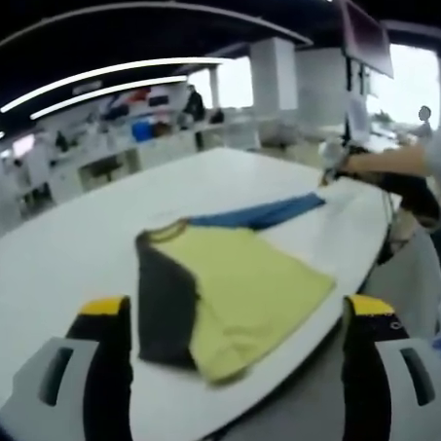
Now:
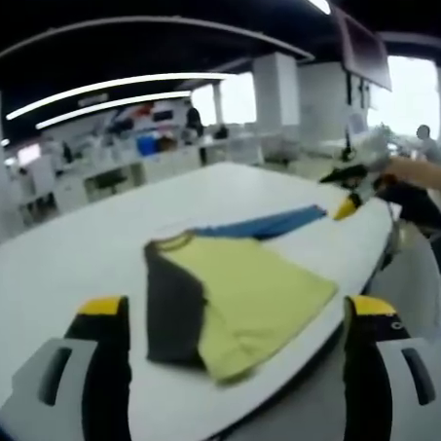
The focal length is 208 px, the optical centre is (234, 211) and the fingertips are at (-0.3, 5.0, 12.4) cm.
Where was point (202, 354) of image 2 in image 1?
[193, 353]
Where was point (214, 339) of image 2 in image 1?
[207, 337]
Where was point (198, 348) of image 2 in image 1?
[189, 346]
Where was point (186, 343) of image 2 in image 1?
[178, 341]
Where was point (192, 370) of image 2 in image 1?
[185, 369]
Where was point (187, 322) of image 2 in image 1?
[180, 319]
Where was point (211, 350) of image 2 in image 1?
[203, 349]
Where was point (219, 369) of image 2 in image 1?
[211, 369]
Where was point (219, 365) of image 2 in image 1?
[210, 365]
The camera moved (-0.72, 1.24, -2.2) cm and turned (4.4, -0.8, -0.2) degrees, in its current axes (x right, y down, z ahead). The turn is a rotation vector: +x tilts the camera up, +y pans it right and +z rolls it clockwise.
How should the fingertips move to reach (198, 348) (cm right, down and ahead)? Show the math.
Match in image 1: (189, 346)
Lens distortion: too large to triangulate
Depth by eye ≈ 26.3 cm
Right of the camera ≈ -5.6 cm
Down from the camera ≈ 20.7 cm
Offset = (right, down, depth) - fingertips = (-5.6, 20.7, 26.3) - (-0.3, 5.0, 12.4) = (-5.3, 15.7, 13.9) cm
Between the fingers? no
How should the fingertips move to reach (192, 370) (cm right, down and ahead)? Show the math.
Match in image 1: (185, 369)
Lens distortion: too large to triangulate
Depth by eye ≈ 24.5 cm
Right of the camera ≈ -6.4 cm
Down from the camera ≈ 24.2 cm
Offset = (right, down, depth) - fingertips = (-6.4, 24.2, 24.5) - (-0.3, 5.0, 12.4) = (-6.1, 19.2, 12.1) cm
Between the fingers? no
